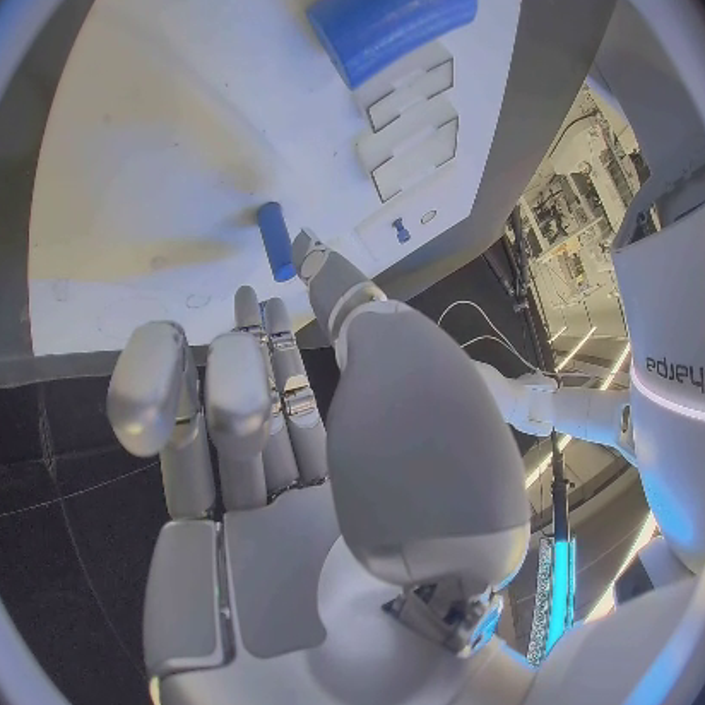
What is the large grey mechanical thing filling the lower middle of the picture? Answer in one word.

Hand

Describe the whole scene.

A grey and white robotic hand reaches towards a white work surface with blue cylindrical objects and some pale blocky pieces on it. A white robot body with lettering on it is at the right. Behind it is an indoor space with equipment and strips of light.

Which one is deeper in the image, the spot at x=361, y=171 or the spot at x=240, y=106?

The spot at x=361, y=171

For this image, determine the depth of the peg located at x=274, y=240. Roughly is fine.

Approximately 12cm

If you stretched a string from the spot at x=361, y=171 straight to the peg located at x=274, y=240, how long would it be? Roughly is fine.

Approximately 8cm

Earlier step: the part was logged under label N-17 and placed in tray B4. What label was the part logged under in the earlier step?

The part was logged under label N-17.

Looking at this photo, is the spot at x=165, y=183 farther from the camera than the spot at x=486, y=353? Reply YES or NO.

NO

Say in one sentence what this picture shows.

A robot's jointed hand is held next to a white surface that has blue cylinders on it.

